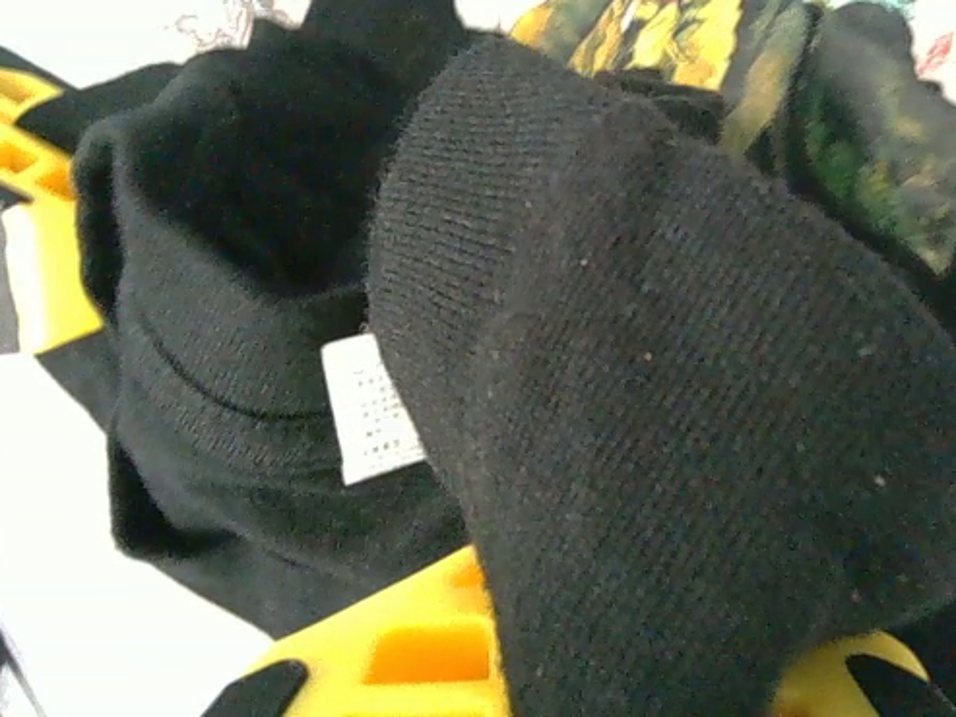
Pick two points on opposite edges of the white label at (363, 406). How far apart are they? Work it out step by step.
Actual size ~ 2.2 cm
Endpoints: (341, 339), (385, 472)
Size in pixels = sqrt((385 - 341)**2 + (472 - 339)**2) = 140 px
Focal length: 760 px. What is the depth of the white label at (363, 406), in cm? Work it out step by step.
Depth = focal length * actual size / size in pixels = 760 * 2.2 / 140 = 11.9 cm
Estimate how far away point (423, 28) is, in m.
0.214
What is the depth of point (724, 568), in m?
0.052
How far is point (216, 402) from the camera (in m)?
0.121
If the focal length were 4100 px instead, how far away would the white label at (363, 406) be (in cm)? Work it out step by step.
Depth = focal length * actual size / size in pixels = 4100 * 2.2 / 140 = 64.4 cm
